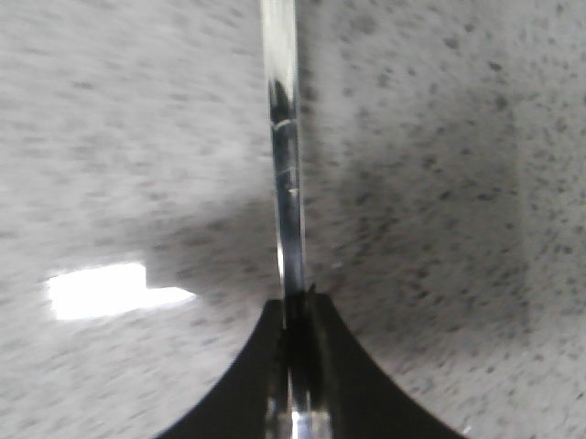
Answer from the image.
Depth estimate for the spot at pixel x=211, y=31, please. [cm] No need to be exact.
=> 12cm
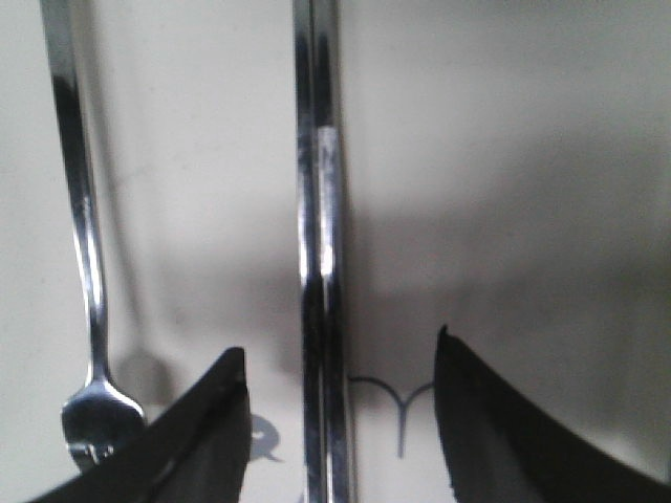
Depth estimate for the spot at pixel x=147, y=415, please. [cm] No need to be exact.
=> 15cm
